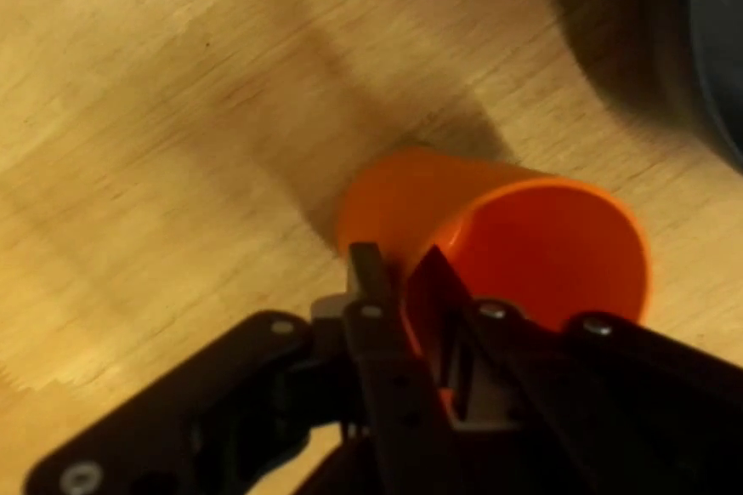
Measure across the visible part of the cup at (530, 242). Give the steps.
Physical span: about 10.3 cm
Opposite edges: (352, 180), (650, 285)
Apparent span = sqrt((650 - 352)^2 + (285 - 180)^2) = 316 px
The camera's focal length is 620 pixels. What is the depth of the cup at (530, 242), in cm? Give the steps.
Distance from the camera = focal length * physical span / apparent span = 620 * 10.3 / 316 = 20.2 cm
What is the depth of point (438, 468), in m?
0.076
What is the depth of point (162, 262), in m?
0.246
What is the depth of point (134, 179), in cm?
23.4
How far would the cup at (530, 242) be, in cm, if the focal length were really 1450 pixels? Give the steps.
Distance from the camera = focal length * physical span / apparent span = 1450 * 10.3 / 316 = 47.3 cm
